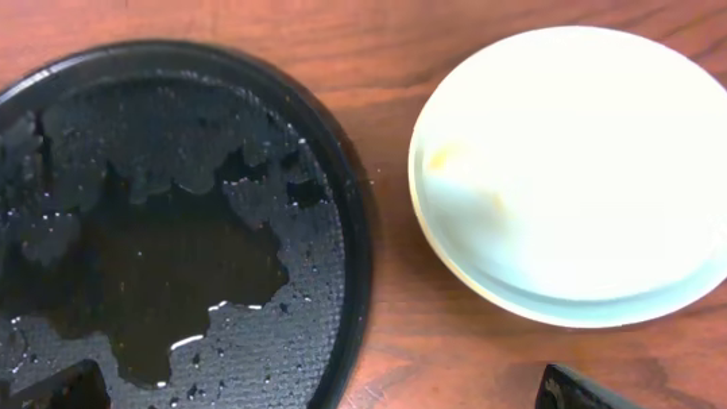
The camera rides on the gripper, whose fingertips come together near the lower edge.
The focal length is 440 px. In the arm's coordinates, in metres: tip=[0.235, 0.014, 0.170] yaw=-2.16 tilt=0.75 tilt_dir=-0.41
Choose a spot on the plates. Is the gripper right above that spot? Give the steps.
Plates: at (569, 162)
Going straight down, the gripper lands at: (364, 388)
Error right in the picture ~ 0.135 m
Error up in the picture ~ 0.137 m
Picture right, in the arm's axes = (cos(yaw), sin(yaw)) = (cos(-2.16), sin(-2.16)) = (-0.556, -0.831)
Picture up, in the arm's axes = (-sin(yaw), cos(yaw)) = (0.831, -0.556)
Move = error right * picture right + error up * picture up = 0.135 * (-0.556, -0.831) + 0.137 * (0.831, -0.556) = (0.039, -0.188) m
Target = tip + move = (0.235, 0.014) + (0.039, -0.188) = (0.274, -0.174) m
Length of the move = sqrt(0.039**2 + (-0.188)**2) = 0.192 m
Lined up (within 0.02 m)? 0.192 >= 0.02, so no
